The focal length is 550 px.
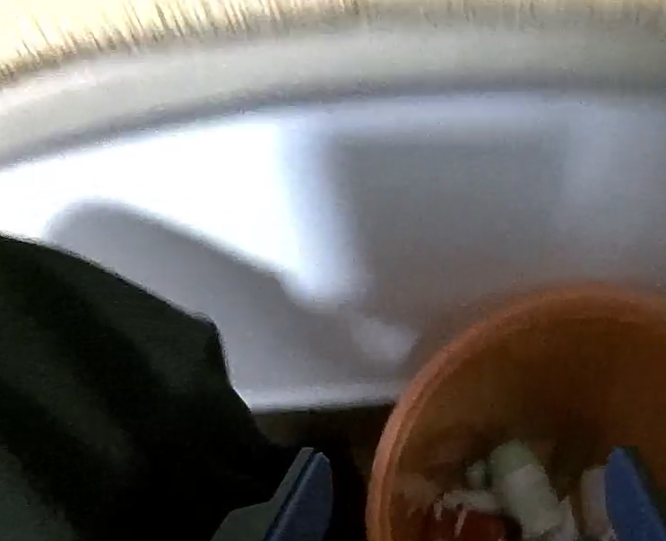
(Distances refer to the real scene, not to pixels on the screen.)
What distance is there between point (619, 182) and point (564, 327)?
0.109 meters

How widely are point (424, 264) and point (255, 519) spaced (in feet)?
0.611

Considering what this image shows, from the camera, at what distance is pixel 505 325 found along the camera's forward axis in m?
0.271

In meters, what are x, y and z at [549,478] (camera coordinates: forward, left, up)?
(0.428, -0.183, -0.181)

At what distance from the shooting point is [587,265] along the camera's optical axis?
257 millimetres

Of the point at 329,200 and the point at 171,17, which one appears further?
the point at 329,200

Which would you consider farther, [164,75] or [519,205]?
[519,205]

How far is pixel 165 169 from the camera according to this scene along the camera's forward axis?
0.202 metres

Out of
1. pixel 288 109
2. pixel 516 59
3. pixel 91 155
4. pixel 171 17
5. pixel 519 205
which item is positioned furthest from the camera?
pixel 519 205

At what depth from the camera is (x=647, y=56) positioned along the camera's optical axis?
11.9 cm

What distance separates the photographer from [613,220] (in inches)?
8.76

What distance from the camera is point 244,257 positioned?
0.258 metres

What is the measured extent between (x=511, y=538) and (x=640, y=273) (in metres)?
0.270

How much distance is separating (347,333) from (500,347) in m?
0.095

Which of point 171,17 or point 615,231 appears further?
point 615,231

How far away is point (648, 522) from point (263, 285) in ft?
0.743

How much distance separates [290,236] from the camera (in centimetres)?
24.5

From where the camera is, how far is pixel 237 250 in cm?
25.4

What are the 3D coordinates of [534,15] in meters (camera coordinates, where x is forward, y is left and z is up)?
(0.109, -0.042, 0.059)

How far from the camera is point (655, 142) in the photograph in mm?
176

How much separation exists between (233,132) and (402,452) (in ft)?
0.534

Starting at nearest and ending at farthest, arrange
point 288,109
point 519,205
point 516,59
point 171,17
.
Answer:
point 171,17
point 516,59
point 288,109
point 519,205

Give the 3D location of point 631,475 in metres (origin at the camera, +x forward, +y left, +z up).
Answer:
(0.088, -0.056, -0.039)
